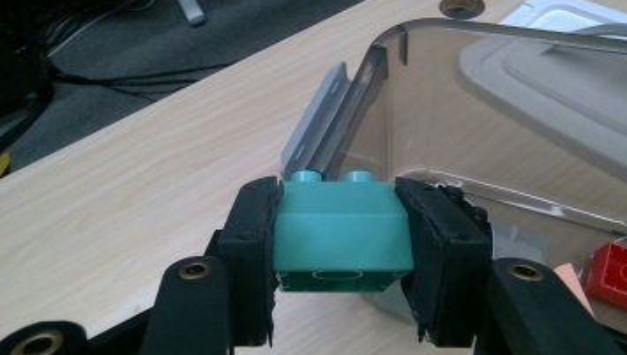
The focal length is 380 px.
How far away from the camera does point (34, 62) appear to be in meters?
1.40

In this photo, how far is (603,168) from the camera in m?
0.31

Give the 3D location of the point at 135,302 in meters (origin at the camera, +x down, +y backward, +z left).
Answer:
(0.099, -0.294, 0.140)

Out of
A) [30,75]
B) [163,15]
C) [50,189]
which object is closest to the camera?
[50,189]

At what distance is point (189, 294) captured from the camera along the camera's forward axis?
0.06m

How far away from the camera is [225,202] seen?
336 millimetres

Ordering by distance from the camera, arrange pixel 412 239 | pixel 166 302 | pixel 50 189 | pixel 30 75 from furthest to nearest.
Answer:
pixel 30 75, pixel 50 189, pixel 412 239, pixel 166 302

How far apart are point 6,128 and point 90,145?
1.32m

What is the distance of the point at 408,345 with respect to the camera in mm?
253

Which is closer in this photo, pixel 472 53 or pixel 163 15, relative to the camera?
pixel 472 53

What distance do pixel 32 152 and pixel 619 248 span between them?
159.2 cm

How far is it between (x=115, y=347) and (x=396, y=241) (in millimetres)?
63

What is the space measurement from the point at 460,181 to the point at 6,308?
389 millimetres

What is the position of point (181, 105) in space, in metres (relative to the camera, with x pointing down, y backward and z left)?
(-0.079, -0.417, 0.145)

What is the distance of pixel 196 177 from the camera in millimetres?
357

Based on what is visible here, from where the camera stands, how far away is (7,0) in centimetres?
164.7

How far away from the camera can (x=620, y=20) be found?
38.5cm

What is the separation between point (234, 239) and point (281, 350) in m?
0.21

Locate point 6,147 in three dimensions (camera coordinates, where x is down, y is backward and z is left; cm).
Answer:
(-10.8, -133.9, 110.2)

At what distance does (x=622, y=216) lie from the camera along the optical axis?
0.935 ft

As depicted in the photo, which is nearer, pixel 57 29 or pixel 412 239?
pixel 412 239

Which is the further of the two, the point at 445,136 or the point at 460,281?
the point at 445,136

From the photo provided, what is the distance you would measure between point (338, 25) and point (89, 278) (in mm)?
371
